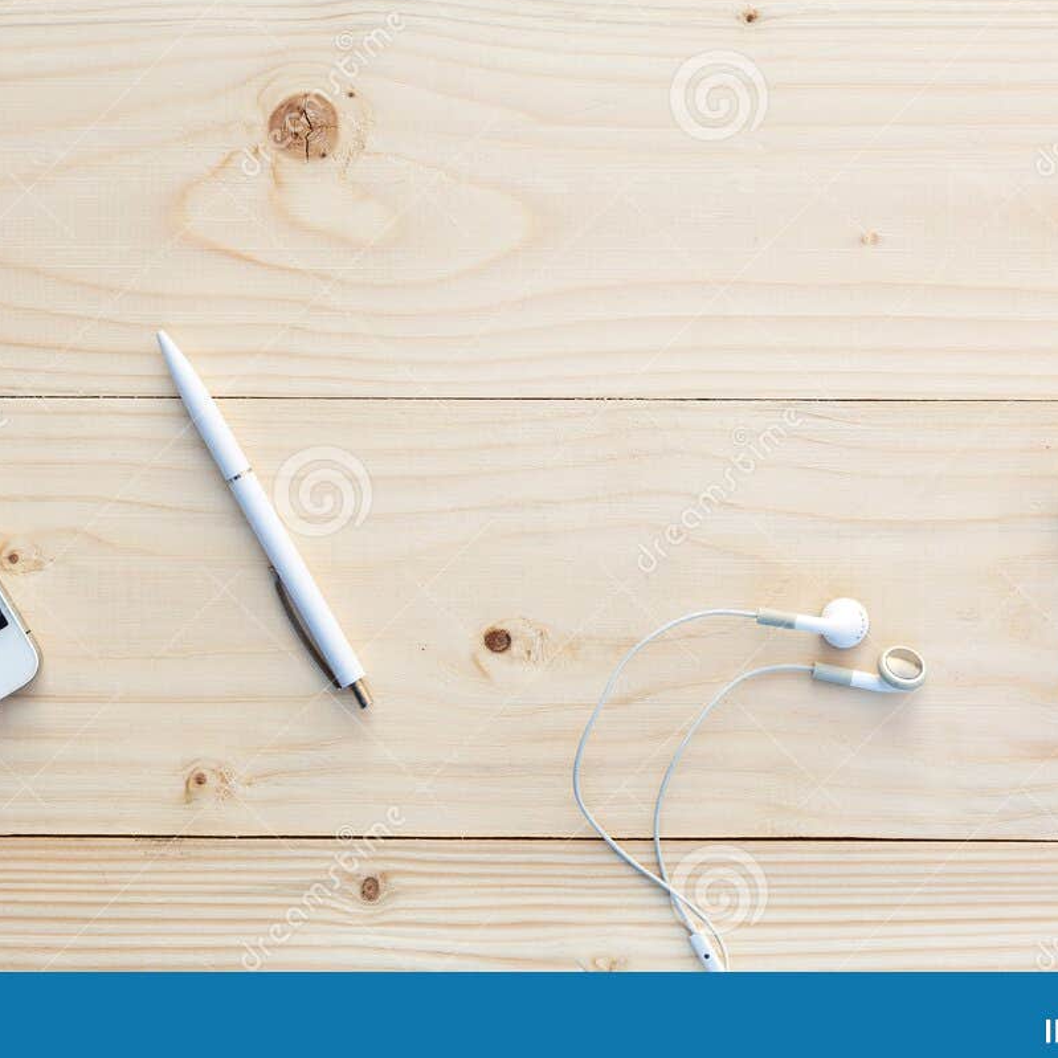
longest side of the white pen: 0.137 m.
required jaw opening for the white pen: 0.009 m.
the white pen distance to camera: 0.671 m.
